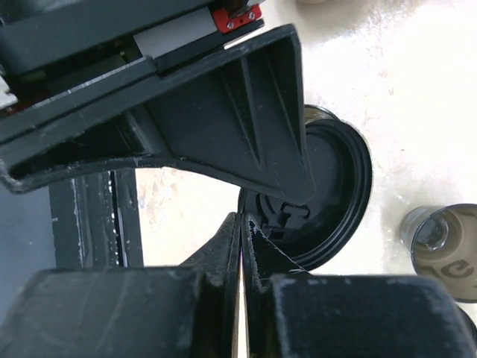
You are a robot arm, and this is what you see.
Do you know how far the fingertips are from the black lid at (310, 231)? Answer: 6.9 cm
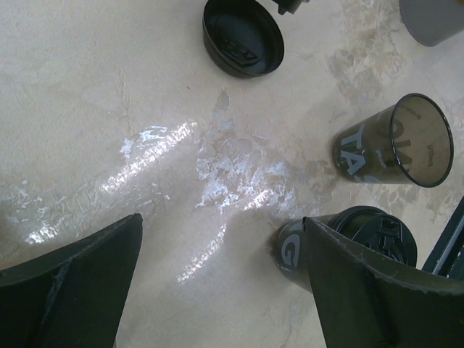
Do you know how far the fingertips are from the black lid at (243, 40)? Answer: 22.1 cm
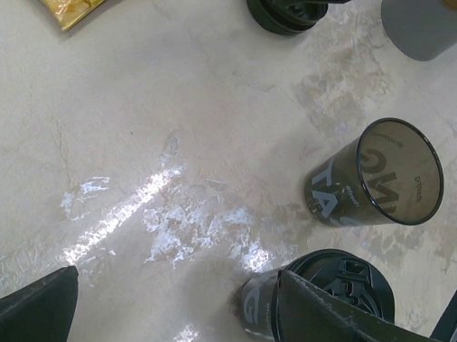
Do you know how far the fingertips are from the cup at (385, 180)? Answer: 27.2 cm
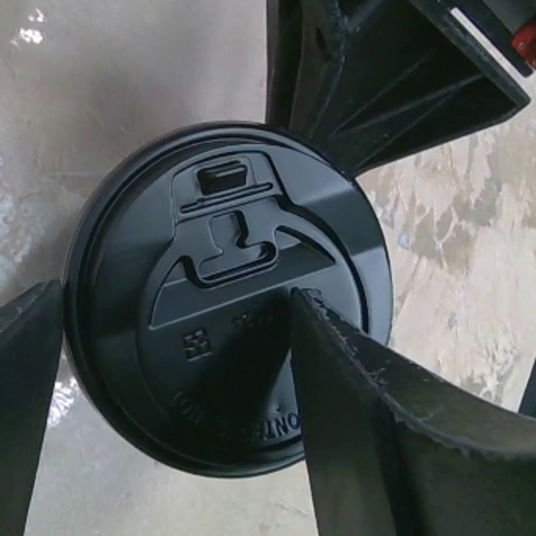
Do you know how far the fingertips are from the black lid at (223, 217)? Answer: 2.4 cm
